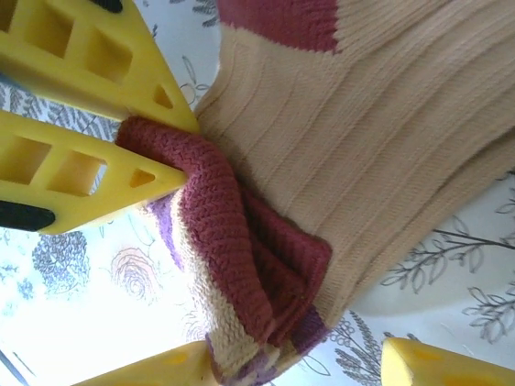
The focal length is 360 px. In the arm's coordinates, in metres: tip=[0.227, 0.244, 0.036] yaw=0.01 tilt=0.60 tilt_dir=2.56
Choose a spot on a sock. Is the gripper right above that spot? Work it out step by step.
Sock: at (359, 116)
Going straight down, the gripper lands at: (328, 330)
Error right in the image ≈ 0.009 m
Error up in the image ≈ 0.063 m
Image right, in the arm's axes = (cos(yaw), sin(yaw)) = (cos(0.01), sin(0.01)) = (1.000, 0.010)
Image up, in the arm's axes = (-sin(yaw), cos(yaw)) = (-0.010, 1.000)
Move = error right · image right + error up · image up = 0.009 · (1.000, 0.010) + 0.063 · (-0.010, 1.000) = (0.008, 0.063) m
Target = tip + move = (0.227, 0.244) + (0.008, 0.063) = (0.235, 0.307) m
Distance to move = √(0.008² + 0.063²) = 0.064 m
Lined up (within 0.02 m)? 0.064 ≥ 0.02, so no
